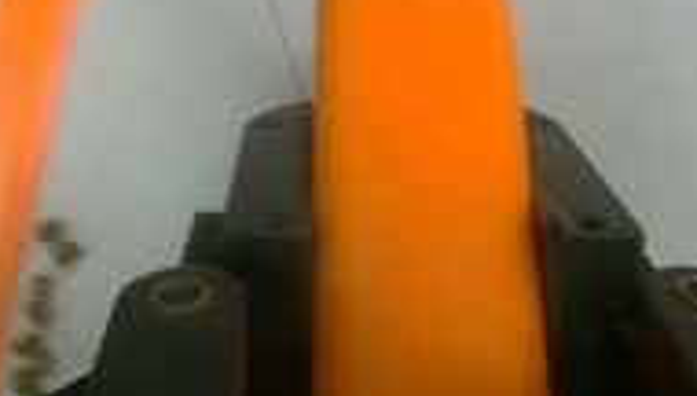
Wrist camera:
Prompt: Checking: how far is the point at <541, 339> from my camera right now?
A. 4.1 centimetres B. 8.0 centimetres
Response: B

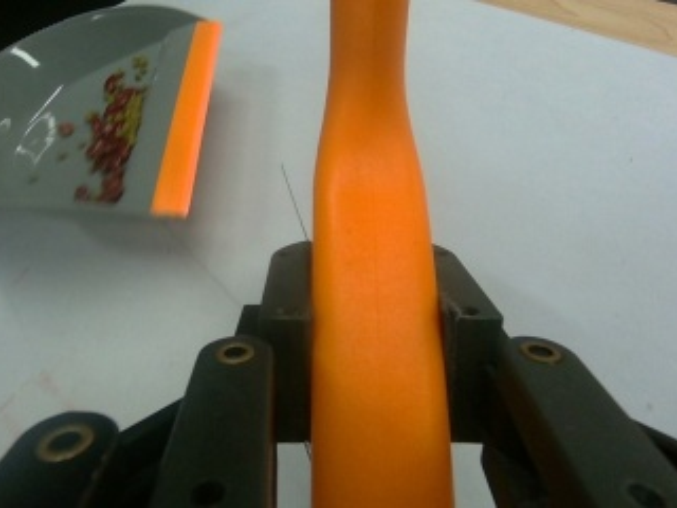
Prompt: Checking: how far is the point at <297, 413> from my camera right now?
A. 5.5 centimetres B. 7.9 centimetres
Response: B

